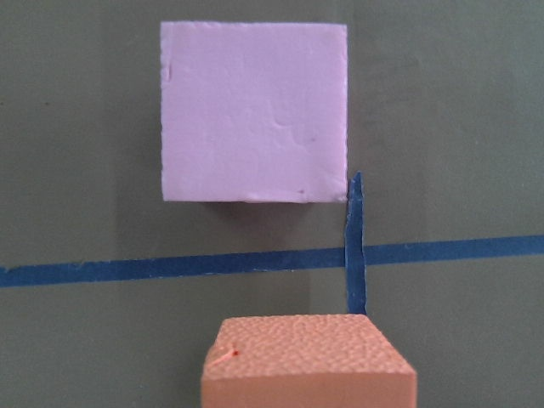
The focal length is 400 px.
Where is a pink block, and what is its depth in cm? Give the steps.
Location: (255, 110)
Opposite edges: (161, 112), (347, 112)
Apparent size = 347 - 161 = 186 px
True size ≈ 6.1 cm
Depth = focal length * true size / apparent size = 400 * 6.1 / 186 = 13.1 cm
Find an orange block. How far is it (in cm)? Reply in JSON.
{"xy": [308, 362], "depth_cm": 11.3}
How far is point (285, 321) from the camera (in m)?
0.146
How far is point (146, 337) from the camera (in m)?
0.187
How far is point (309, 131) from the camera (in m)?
0.130
